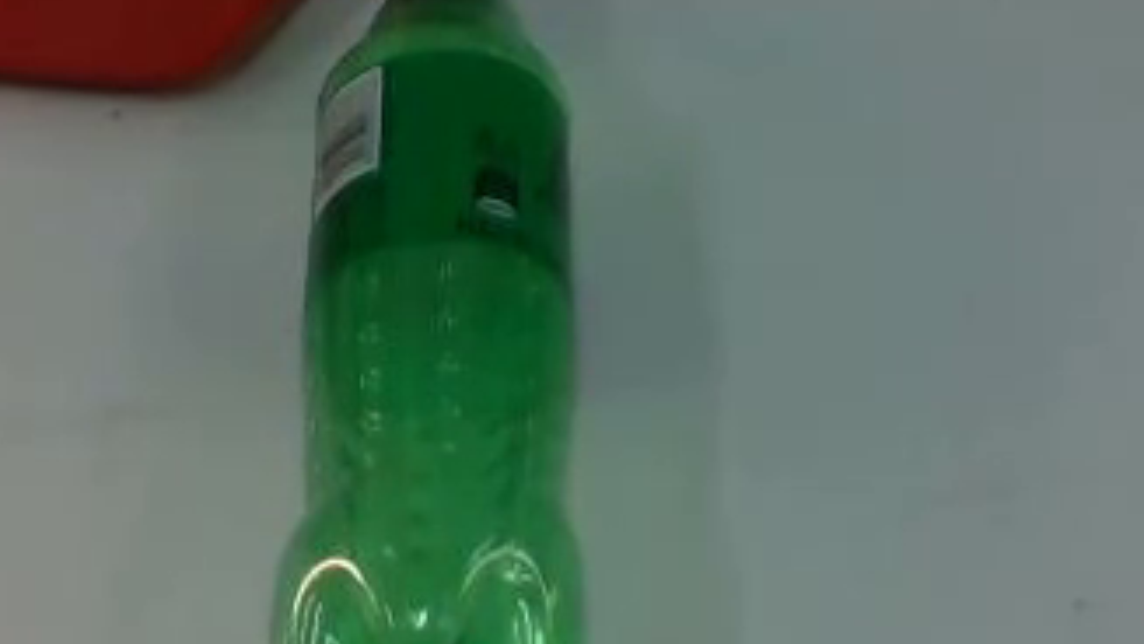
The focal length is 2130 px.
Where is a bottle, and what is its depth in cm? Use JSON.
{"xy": [428, 589], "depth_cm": 40.7}
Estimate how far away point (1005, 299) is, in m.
0.518
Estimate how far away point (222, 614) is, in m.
0.464
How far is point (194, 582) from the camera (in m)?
0.469
